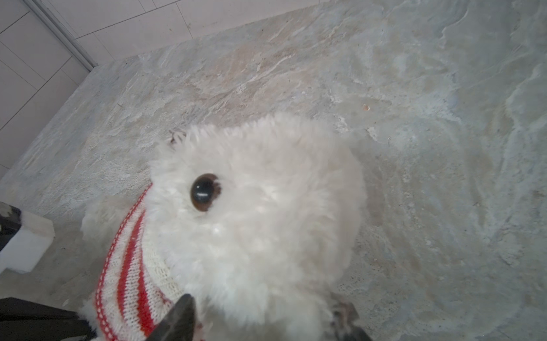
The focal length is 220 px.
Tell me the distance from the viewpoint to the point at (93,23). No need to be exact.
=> 0.60 m
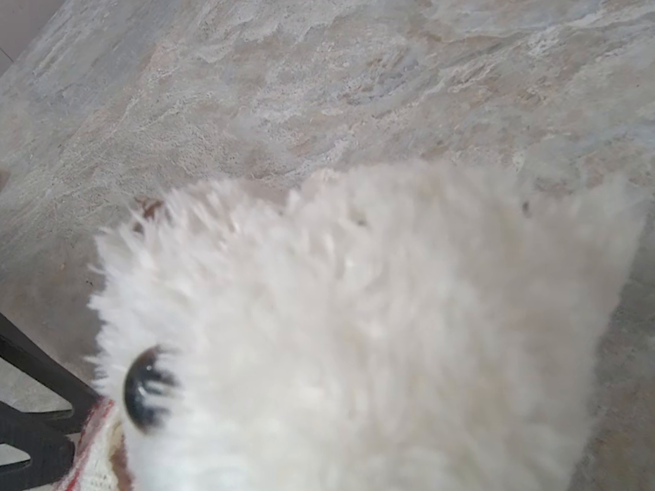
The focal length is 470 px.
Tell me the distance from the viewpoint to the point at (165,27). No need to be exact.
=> 0.51 m
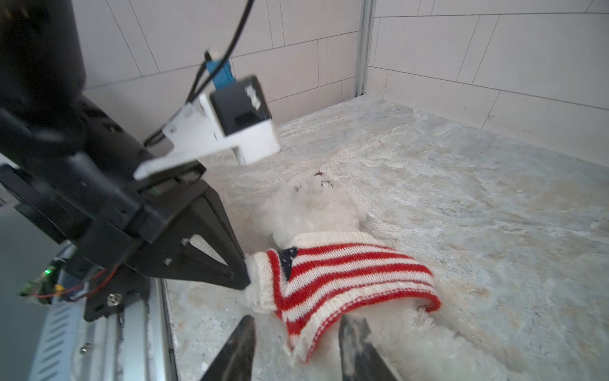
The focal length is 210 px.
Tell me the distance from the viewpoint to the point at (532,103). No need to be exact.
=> 0.44 m
